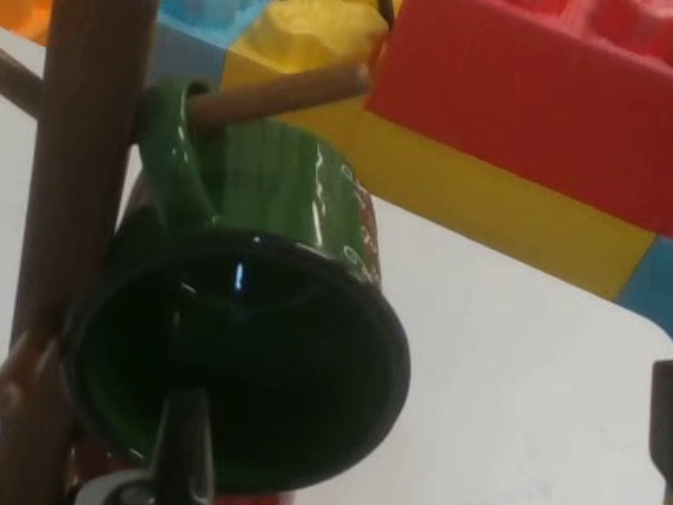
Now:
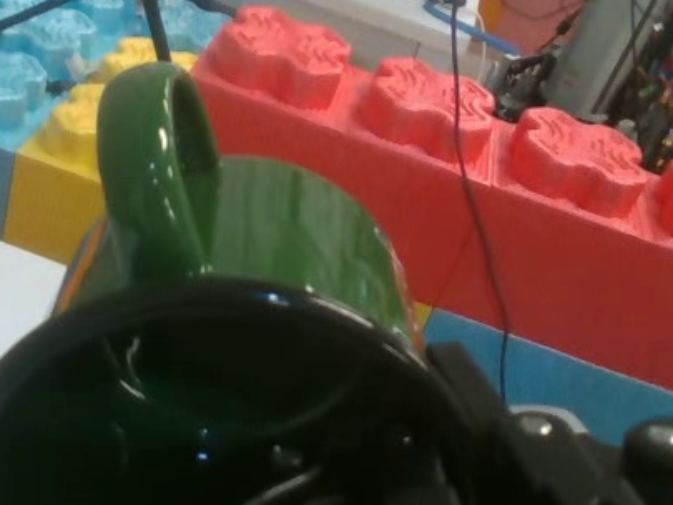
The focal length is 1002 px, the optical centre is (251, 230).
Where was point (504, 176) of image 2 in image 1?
out of view
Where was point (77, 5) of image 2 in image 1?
out of view
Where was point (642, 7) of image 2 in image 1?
out of view
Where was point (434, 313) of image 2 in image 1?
[657, 240]
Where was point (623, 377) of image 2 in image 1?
out of view
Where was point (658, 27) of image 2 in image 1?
out of view
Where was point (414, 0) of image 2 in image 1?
out of view
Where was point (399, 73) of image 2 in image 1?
out of view
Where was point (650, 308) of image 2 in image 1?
out of view
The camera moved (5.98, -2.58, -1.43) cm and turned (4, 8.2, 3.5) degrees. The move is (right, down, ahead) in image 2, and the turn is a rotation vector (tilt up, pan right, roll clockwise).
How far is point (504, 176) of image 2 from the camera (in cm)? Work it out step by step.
Same point in image 1: out of view, so can't triangulate
Depth by eye ≈ 93.8 cm
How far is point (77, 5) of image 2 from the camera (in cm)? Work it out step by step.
Same point in image 1: out of view, so can't triangulate
Depth by eye ≈ 124.5 cm
